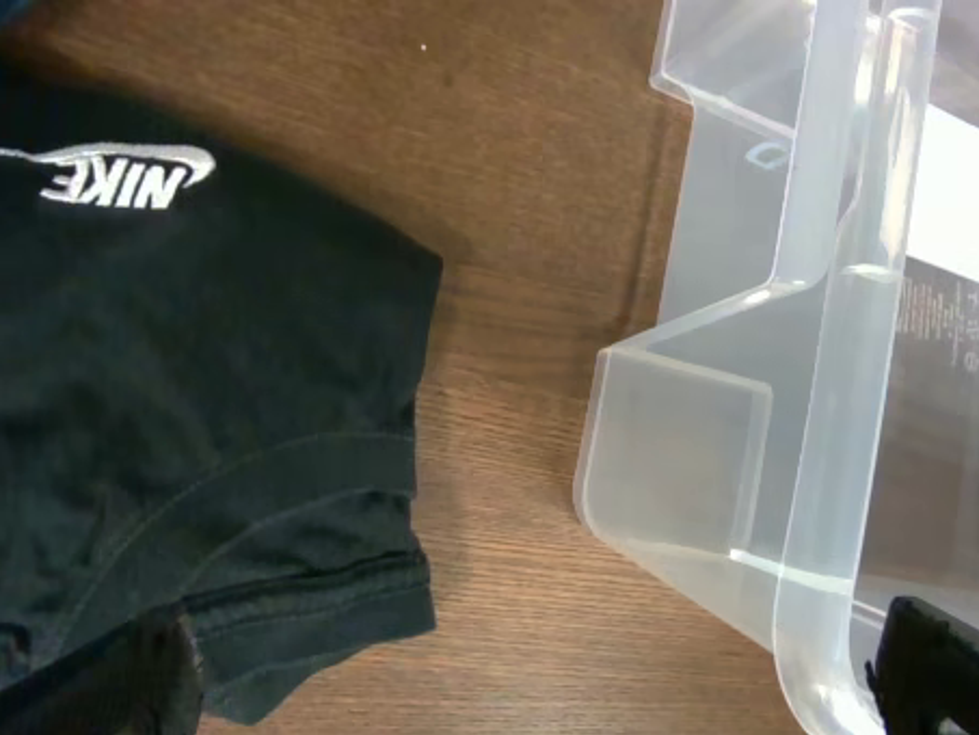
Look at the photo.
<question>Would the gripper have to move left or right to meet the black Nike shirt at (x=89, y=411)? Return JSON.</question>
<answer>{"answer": "left"}</answer>
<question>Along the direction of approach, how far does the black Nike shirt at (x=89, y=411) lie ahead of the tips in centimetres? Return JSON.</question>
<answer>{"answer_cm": 7.6}</answer>
